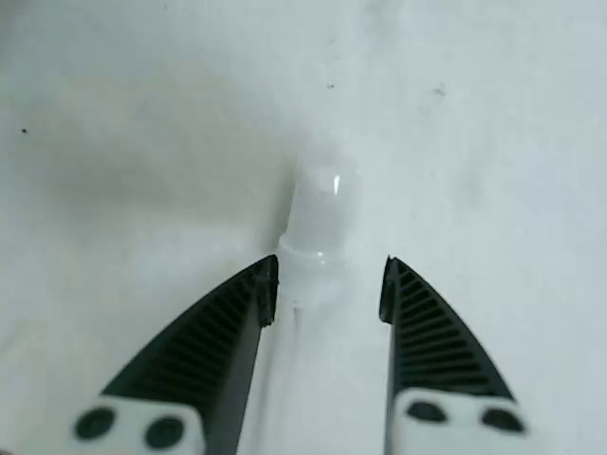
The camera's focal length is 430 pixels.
What's the range from the camera to the point at (451, 318) (cm)? Return JSON. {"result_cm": 10.3}
Depth ordering question: the point at (33, 85) in front of the point at (219, 282) relative to the camera? Return JSON. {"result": true}
Looking at this photo, what's the depth of the point at (290, 375) (cm)? Return JSON. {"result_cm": 16.1}
Check: the point at (510, 118) nearer than 9cm to camera? Return JSON. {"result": false}
Tell me whether the point at (332, 60) is closer to the camera than the point at (350, 398). Return JSON. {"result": true}
